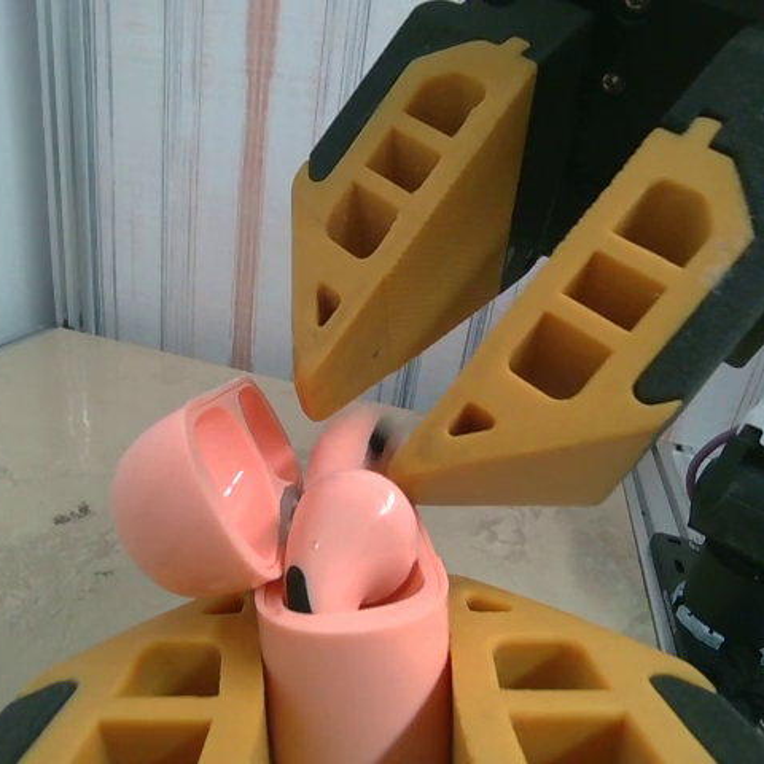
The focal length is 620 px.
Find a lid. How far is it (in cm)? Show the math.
Position in the image: (183, 478)
Edge pixels: (169, 414), (250, 588)
Apparent size = sqrt((250 - 169)^2 + (588 - 414)^2) = 192 px
True size ≈ 2.1 cm
Depth = focal length * true size / apparent size = 620 * 2.1 / 192 = 6.8 cm
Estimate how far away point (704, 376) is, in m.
0.077
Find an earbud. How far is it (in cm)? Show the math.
Position in the image: (352, 540)
Edge pixels: (287, 541), (419, 541)
Apparent size = 419 - 287 = 132 px
True size ≈ 1.5 cm
Depth = focal length * true size / apparent size = 620 * 1.5 / 132 = 7.0 cm
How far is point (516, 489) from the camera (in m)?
0.092
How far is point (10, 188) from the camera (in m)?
0.797
